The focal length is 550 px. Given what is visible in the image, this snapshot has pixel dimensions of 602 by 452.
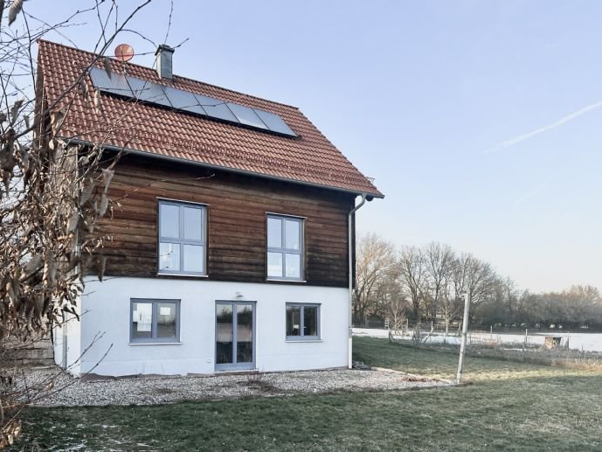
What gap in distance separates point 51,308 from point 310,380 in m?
9.60

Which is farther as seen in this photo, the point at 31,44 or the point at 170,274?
the point at 170,274

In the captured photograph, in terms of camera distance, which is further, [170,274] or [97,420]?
[170,274]

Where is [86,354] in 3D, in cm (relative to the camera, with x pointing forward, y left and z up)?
(1052, 413, -248)

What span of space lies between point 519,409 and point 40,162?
862 centimetres

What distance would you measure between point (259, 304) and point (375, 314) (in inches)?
1505

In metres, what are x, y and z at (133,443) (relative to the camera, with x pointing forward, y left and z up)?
(5.98, 1.84, -2.38)

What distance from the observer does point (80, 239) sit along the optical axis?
224 cm

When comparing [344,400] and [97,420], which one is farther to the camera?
[344,400]

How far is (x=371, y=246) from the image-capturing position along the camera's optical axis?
54.8 m

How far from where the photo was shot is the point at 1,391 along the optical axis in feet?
10.3

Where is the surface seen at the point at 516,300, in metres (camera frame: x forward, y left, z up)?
(55.80, -22.06, -7.59)

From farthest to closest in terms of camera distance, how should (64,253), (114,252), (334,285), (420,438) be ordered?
(334,285) > (114,252) > (420,438) > (64,253)

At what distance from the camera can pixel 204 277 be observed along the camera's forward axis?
1185cm

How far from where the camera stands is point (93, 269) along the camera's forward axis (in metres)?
2.68

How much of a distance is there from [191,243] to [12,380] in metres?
8.59

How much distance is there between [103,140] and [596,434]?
7.60m

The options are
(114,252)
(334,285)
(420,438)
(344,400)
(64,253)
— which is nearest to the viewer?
(64,253)

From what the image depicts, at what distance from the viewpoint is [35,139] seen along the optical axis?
2419 mm

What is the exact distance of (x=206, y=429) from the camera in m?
6.74

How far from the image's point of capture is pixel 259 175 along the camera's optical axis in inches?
487

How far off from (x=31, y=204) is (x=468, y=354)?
1936 centimetres

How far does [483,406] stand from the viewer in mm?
8955
